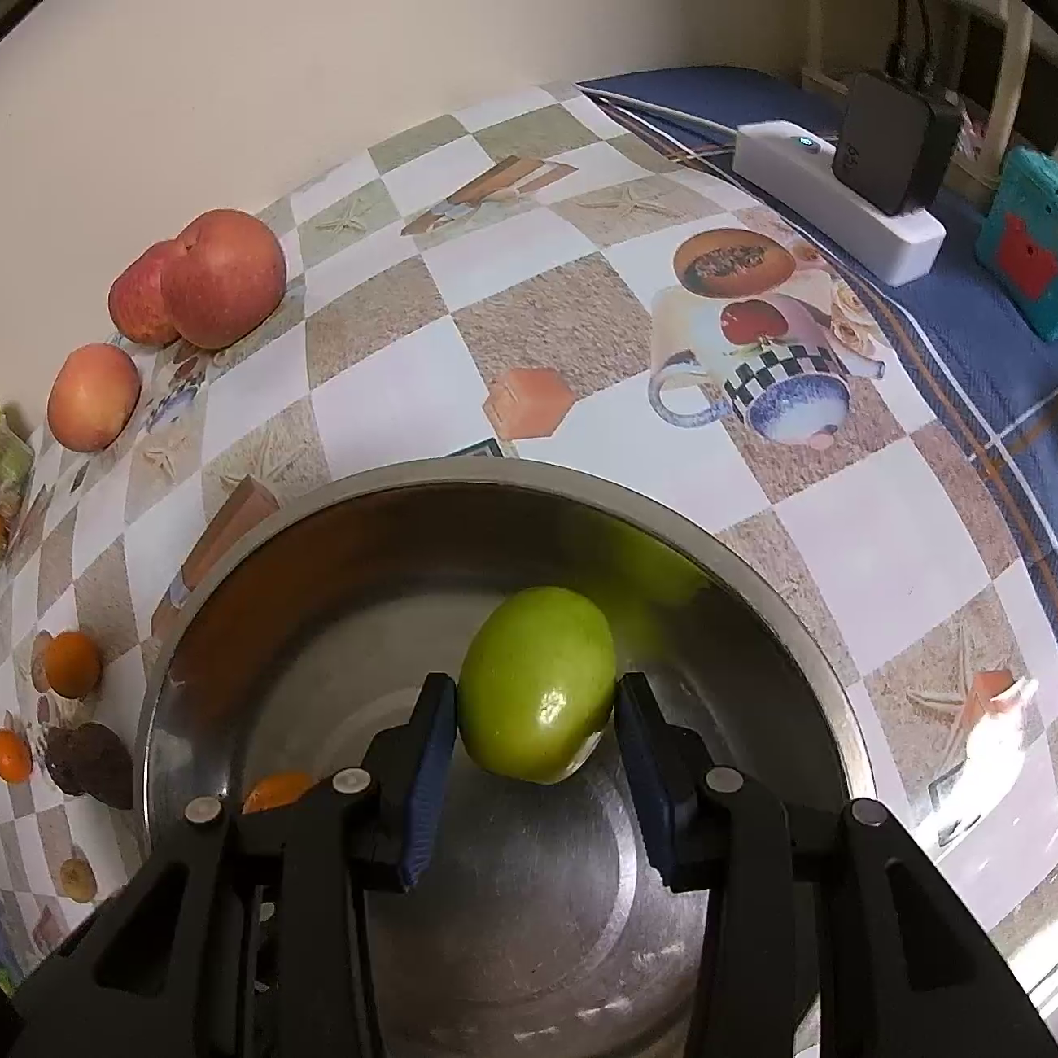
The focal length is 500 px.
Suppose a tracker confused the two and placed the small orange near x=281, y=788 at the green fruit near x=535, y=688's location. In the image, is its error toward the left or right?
Right.
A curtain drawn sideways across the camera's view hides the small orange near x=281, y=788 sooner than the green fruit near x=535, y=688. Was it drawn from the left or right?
Left.
